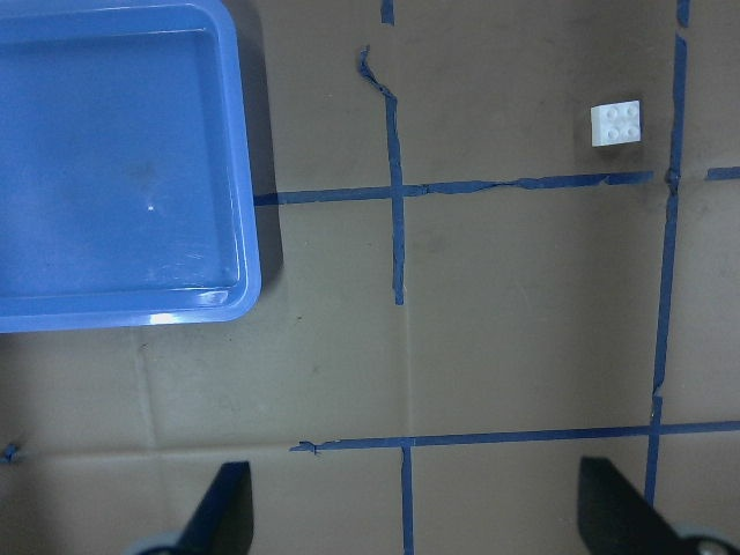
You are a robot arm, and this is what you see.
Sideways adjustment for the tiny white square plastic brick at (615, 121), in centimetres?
Roughly 18.2 cm to the right.

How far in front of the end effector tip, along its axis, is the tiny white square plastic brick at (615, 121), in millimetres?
Still 283 mm.

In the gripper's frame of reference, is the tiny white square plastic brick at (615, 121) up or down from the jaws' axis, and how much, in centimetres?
It's 15.8 cm up.

